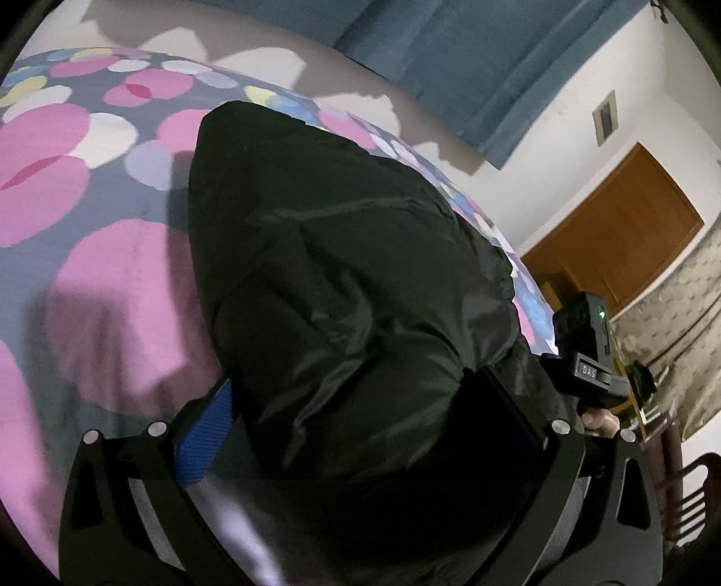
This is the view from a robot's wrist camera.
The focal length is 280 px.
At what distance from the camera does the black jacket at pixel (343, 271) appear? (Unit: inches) Estimated at 4.6 in.
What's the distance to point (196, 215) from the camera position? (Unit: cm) Maybe 14.5 cm.
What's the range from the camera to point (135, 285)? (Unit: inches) Approximately 5.2 in.
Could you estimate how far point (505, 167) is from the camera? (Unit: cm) Its depth is about 117.1 cm.
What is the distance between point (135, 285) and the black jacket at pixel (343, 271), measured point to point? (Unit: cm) Looks like 13.3 cm.
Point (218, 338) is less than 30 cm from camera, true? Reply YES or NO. YES.
